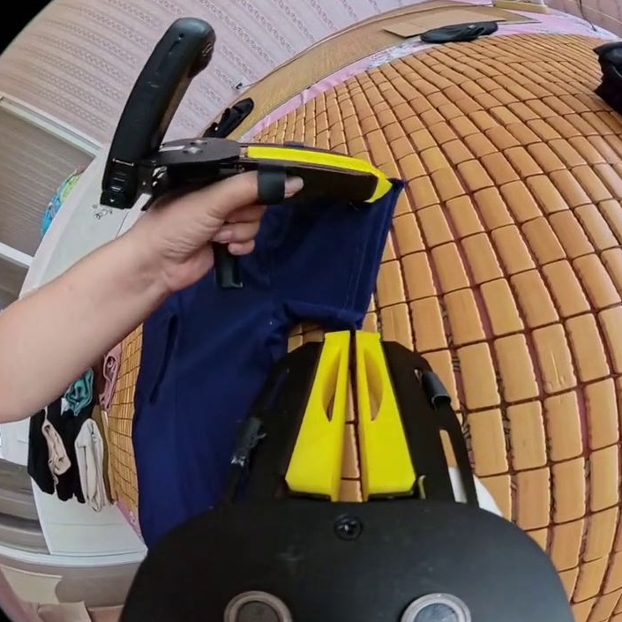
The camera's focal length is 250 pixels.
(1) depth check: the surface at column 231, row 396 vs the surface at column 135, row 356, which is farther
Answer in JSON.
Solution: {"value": "surface at column 135, row 356"}
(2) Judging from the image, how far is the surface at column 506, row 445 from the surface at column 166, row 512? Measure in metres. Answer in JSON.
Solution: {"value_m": 0.498}
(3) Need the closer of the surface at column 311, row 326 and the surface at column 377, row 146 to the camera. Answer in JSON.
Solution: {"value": "surface at column 311, row 326"}
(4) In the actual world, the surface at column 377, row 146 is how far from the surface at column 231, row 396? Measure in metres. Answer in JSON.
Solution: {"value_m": 0.345}
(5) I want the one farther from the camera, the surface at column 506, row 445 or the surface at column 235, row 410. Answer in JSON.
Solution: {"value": "surface at column 235, row 410"}
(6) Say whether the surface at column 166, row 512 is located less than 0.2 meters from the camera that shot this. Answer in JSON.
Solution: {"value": false}
